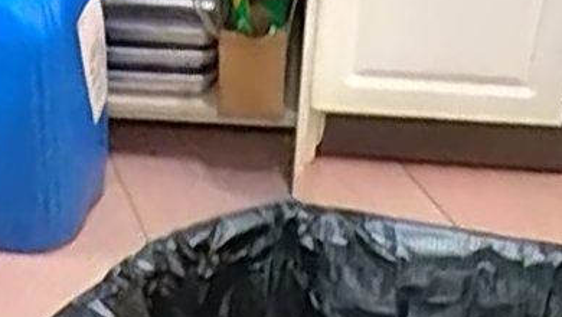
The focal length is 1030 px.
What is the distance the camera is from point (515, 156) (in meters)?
1.810

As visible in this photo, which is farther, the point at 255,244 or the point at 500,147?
the point at 500,147

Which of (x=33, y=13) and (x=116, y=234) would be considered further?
(x=116, y=234)

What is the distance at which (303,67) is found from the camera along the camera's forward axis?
1682 millimetres

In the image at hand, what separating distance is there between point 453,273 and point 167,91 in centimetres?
127.2

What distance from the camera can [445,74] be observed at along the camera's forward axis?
174.2 cm

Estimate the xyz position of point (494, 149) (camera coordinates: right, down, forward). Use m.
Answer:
(0.372, -0.016, 1.789)

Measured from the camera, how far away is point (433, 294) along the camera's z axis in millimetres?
508

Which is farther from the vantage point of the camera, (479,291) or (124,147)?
(124,147)

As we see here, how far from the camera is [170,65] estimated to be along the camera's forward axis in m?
1.752

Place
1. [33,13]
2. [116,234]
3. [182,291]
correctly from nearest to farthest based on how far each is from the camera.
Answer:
[182,291] < [33,13] < [116,234]

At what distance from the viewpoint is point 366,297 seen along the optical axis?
51.1 cm

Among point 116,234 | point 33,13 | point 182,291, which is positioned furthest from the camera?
point 116,234

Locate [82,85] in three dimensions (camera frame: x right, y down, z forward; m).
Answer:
(-0.284, -0.104, 1.479)

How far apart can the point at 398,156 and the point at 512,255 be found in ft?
4.228

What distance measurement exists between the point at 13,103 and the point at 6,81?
32 mm

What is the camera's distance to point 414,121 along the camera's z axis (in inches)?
67.48

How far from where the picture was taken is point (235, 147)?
5.760 feet

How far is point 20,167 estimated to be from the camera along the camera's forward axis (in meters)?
1.472

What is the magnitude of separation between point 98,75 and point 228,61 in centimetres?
22.6

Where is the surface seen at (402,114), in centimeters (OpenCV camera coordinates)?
(20.5, -7.4, 173.4)

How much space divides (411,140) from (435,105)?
0.300 ft

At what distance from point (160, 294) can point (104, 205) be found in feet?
4.140
